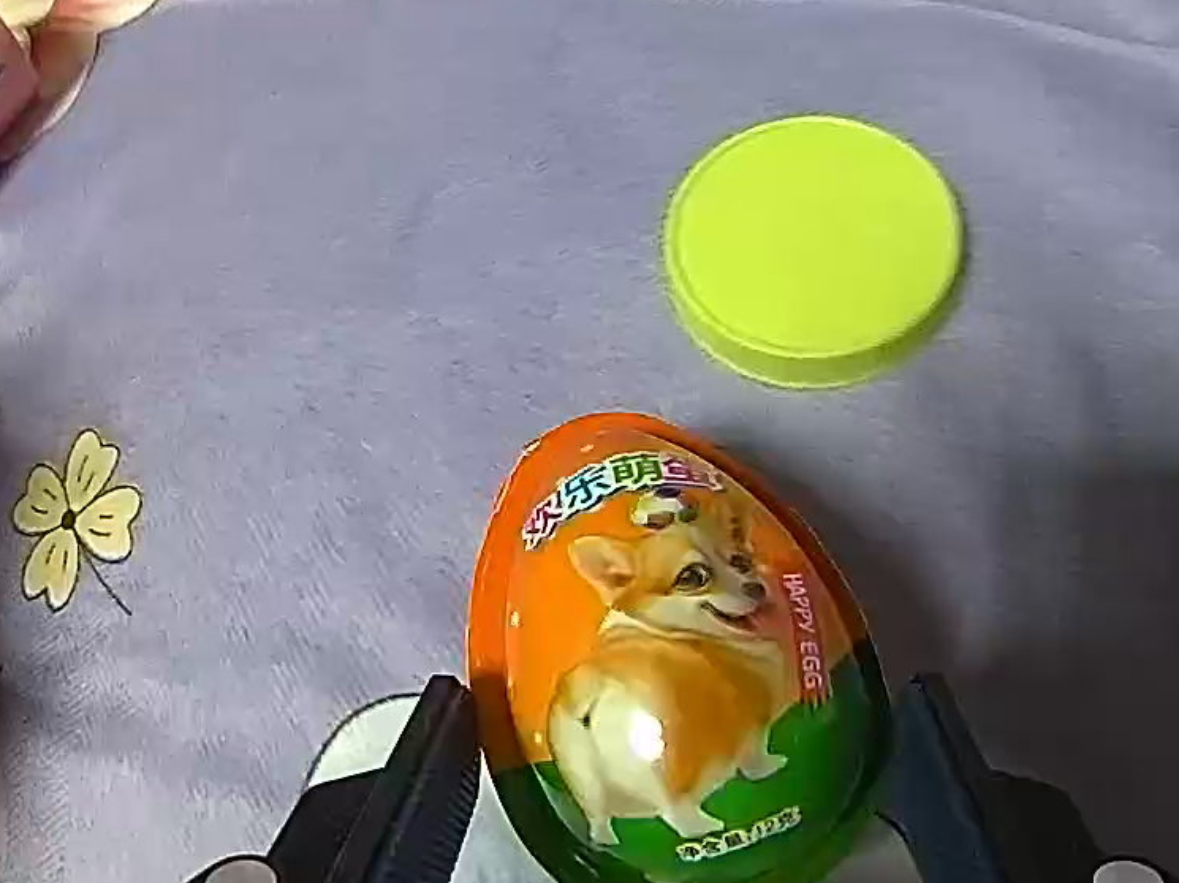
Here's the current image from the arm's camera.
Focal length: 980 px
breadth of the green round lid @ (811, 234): 5 cm
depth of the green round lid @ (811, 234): 17 cm
